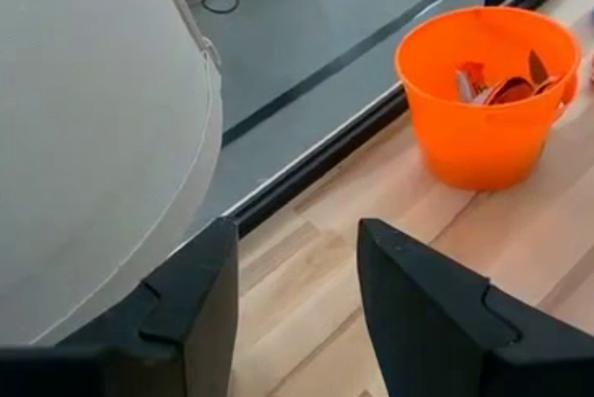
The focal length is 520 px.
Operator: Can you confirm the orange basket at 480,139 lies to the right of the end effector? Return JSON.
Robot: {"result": true}
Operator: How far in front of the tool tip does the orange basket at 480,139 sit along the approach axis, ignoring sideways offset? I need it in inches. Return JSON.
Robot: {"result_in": 12.2}
